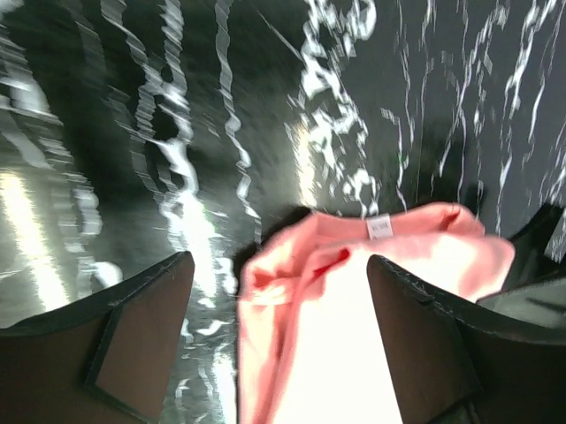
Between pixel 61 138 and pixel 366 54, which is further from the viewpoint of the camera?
pixel 366 54

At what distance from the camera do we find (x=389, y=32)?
23.5cm

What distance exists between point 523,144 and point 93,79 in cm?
38.5

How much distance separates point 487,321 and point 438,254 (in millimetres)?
203

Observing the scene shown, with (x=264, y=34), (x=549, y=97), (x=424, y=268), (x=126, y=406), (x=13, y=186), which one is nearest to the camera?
(x=126, y=406)

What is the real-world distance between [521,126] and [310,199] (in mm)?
249

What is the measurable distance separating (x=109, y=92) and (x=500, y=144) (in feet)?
1.109

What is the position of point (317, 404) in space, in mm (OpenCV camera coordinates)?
(25, 142, 257)

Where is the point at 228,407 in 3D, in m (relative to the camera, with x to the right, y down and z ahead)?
(-0.044, 0.151, 0.268)

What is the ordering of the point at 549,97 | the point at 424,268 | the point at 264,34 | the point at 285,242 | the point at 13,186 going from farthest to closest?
the point at 549,97 → the point at 424,268 → the point at 285,242 → the point at 264,34 → the point at 13,186

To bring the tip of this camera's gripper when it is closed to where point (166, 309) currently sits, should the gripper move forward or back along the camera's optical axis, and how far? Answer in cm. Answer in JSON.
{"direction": "back", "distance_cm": 3.7}

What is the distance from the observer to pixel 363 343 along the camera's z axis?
25.5cm

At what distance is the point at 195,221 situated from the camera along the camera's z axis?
210mm

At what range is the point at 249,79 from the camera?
0.200 metres

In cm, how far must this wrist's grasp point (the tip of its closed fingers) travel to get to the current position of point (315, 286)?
7.7

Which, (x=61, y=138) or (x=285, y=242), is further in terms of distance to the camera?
(x=285, y=242)

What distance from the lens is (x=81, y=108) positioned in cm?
16.6

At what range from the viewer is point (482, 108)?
303mm

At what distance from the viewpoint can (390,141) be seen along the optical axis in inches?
10.41

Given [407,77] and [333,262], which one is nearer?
[333,262]

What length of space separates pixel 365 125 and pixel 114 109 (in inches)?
6.45

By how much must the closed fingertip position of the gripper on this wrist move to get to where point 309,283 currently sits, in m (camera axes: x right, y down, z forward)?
(0.018, 0.025, 0.072)

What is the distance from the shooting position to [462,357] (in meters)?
0.070

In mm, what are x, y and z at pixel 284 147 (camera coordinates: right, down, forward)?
(0, -44, 223)

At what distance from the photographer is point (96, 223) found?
18.4 centimetres

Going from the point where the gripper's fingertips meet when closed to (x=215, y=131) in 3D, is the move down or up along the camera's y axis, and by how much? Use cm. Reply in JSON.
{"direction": "up", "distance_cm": 6.8}

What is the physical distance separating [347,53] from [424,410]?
207 mm
